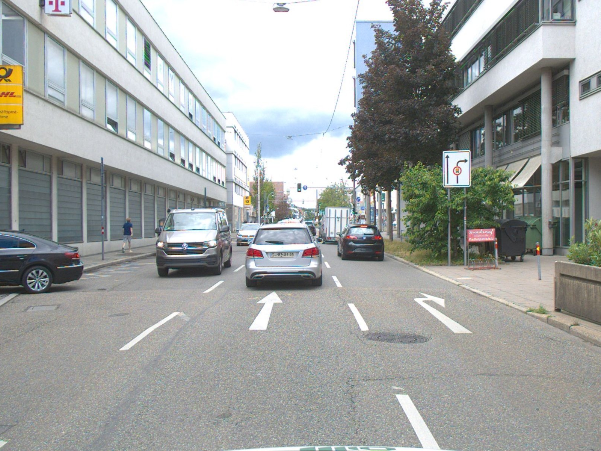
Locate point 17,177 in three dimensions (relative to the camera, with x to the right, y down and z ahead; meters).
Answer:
(-9.88, -1.60, 21.47)

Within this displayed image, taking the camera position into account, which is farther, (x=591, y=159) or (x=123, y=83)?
(x=123, y=83)

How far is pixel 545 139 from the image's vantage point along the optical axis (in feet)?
77.2

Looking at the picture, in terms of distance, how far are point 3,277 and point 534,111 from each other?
2196 cm

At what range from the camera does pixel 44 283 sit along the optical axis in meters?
14.3

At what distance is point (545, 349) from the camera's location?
7484 millimetres

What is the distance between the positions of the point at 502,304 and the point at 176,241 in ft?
33.2

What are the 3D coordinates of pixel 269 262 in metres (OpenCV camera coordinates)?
(-0.68, 0.79, 13.59)

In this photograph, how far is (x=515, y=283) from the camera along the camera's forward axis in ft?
48.3

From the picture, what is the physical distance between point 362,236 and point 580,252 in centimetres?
1177

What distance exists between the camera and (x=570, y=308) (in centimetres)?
961

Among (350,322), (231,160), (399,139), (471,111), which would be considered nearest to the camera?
(350,322)

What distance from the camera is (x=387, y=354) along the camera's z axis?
7.04 meters

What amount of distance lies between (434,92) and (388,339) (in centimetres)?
2181

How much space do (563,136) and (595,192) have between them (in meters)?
2.41

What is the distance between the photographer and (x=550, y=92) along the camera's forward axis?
77.1ft

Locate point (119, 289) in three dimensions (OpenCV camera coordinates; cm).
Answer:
(-442, 150, 1493)

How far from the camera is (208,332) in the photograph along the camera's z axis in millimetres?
8477

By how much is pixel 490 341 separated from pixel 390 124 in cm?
2246

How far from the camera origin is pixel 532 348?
7.46 meters

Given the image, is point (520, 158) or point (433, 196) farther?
point (520, 158)

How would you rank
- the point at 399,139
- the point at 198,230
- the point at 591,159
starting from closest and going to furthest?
the point at 198,230 < the point at 591,159 < the point at 399,139

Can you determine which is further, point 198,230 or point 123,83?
point 123,83
